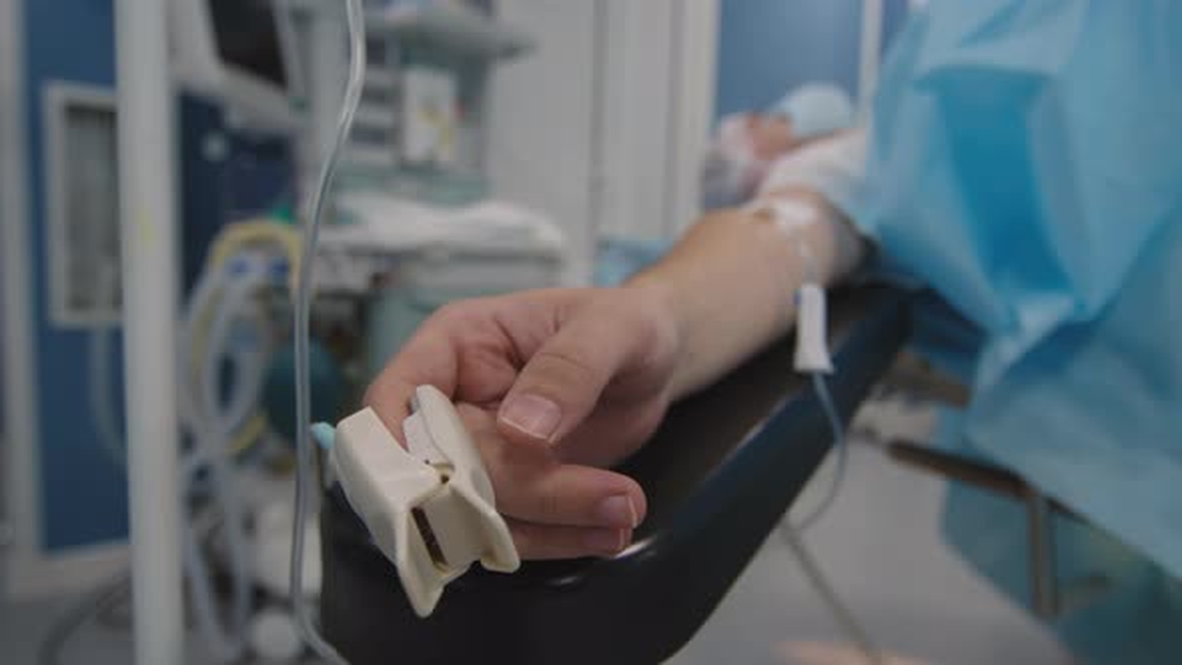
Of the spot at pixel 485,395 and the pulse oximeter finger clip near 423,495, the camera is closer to the pulse oximeter finger clip near 423,495.
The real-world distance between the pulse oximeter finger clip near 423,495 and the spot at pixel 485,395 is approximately 0.111m.
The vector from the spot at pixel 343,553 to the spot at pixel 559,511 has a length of 0.098m.
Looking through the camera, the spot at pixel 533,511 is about 0.312m away.
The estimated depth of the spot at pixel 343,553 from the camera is 0.344m.
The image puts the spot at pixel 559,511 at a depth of 0.311m.
